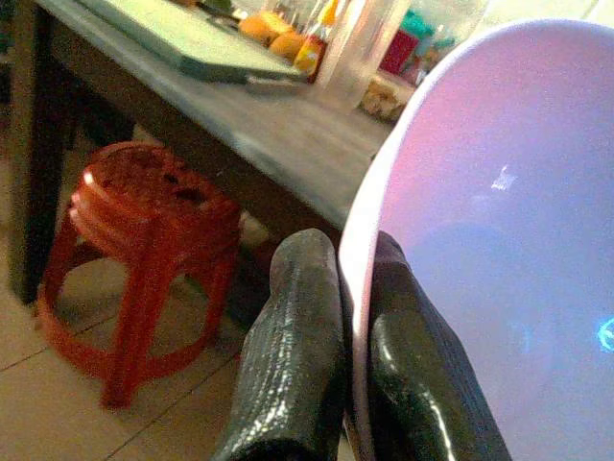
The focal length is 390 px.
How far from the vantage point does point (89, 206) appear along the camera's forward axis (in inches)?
25.92

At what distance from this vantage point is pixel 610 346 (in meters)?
0.14

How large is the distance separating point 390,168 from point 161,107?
17.67 inches

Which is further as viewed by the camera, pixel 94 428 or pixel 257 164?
pixel 94 428

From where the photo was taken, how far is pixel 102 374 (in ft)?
2.59

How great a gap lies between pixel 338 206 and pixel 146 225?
392 millimetres

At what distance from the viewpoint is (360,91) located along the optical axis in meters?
0.68

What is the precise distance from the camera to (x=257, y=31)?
0.78 m

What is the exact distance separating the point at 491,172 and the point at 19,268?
100.2 cm

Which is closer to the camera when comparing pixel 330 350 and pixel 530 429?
pixel 330 350

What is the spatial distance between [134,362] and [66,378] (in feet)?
0.68

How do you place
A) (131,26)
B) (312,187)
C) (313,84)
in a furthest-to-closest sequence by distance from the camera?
(313,84) → (131,26) → (312,187)

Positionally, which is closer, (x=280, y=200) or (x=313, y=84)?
(x=280, y=200)

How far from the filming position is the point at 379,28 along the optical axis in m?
0.62

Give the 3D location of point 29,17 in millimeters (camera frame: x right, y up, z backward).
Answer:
(-401, 300, -565)

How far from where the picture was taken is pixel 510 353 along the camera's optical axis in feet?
0.47

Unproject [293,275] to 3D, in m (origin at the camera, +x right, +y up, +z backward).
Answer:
(-0.002, -0.009, -0.070)

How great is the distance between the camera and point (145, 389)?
0.89m

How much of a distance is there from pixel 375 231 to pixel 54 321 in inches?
36.27

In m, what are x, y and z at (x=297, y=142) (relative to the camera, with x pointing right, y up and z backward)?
(-0.010, 0.097, -0.456)

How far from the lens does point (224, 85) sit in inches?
20.25

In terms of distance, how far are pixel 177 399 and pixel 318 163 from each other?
0.74m

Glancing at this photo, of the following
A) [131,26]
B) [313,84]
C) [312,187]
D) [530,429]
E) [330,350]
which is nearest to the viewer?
[330,350]
